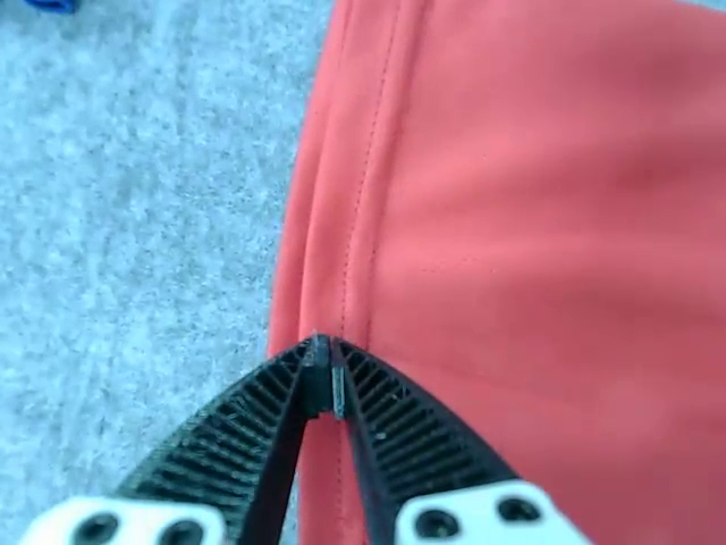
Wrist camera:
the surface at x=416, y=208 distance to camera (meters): 0.142
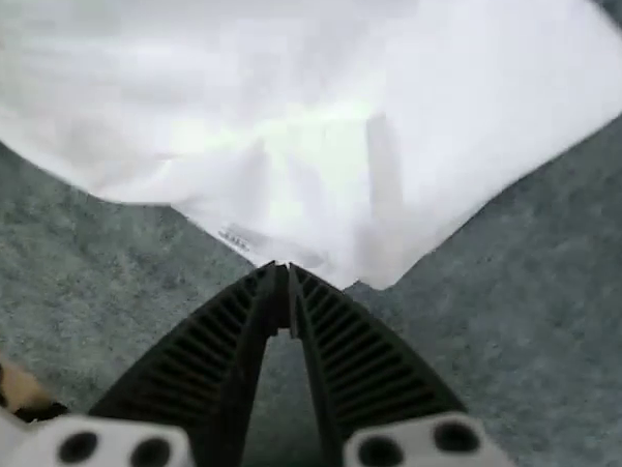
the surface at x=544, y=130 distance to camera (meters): 0.170
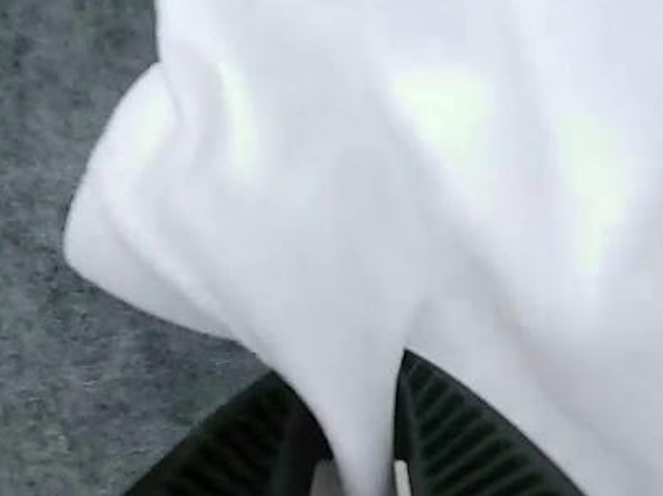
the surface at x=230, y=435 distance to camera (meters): 0.108
